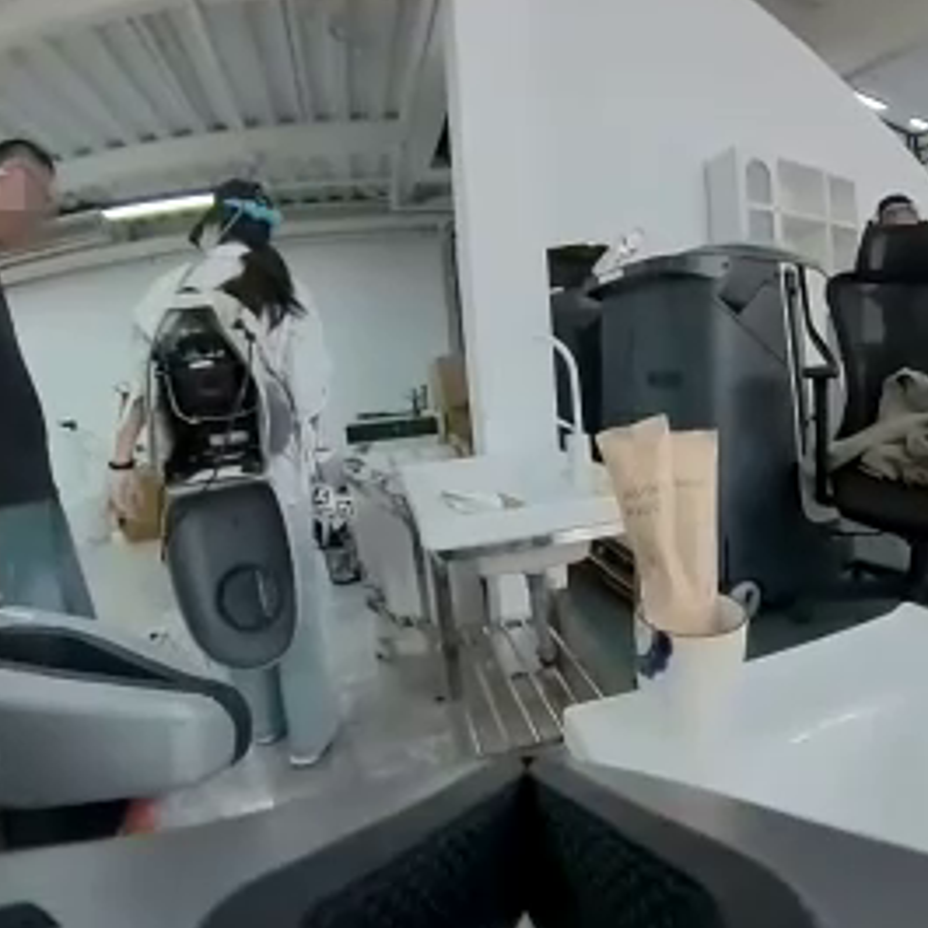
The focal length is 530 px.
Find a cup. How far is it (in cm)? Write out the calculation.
Position in the image: (691, 670)
Edge pixels: (639, 665), (740, 665)
Apparent span = 740 − 639 = 101 px
Actual span ≈ 6.8 cm
Distance = focal length × actual span / apparent span = 530 × 6.8 / 101 = 35.7 cm
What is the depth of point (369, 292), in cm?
436.9
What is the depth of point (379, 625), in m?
2.017
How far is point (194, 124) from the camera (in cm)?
261.9
